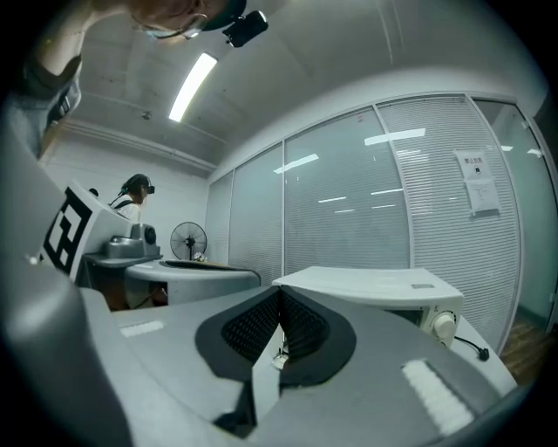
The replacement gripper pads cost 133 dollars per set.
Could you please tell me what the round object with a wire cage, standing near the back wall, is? It is an electric fan.
How far does the camera sit from the oven at (367, 283), in meters? Digits only. 0.26
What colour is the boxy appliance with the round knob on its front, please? The appliance is white.
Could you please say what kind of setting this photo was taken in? An indoor room with glass partitions and blinds
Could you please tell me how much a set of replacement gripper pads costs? 133 dollars
Need the closer of the spot at pixel (168, 221) and the spot at pixel (210, 182) to the camera. spot at pixel (168, 221)
In terms of distance from the camera, does the spot at pixel (227, 251) exceed the spot at pixel (384, 178)? Write 1 for yes and 0 for no. 1
